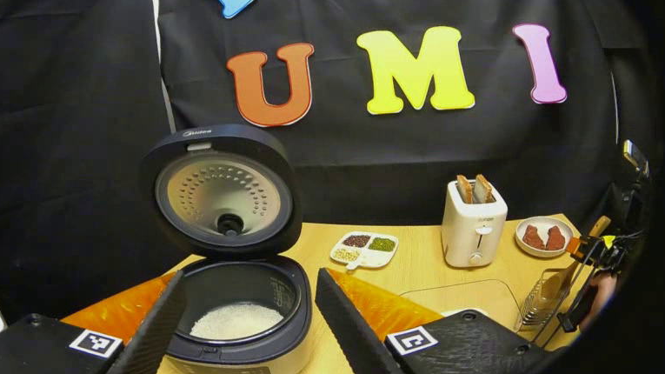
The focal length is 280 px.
camera distance: point [277, 208] less than point [135, 17]? Return JSON.
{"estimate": true}
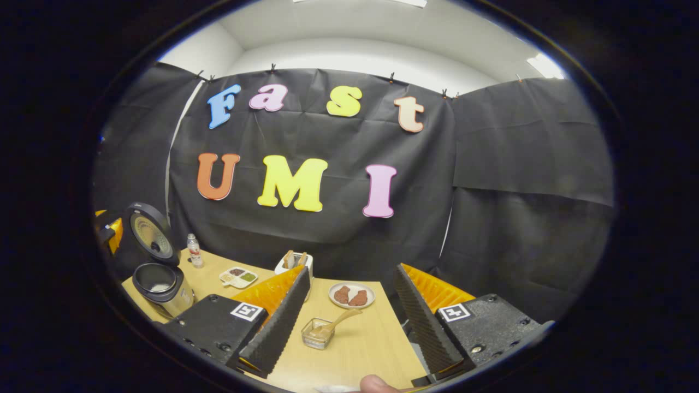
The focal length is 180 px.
camera distance: point [267, 301] less than point [325, 231]? Return JSON.
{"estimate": true}
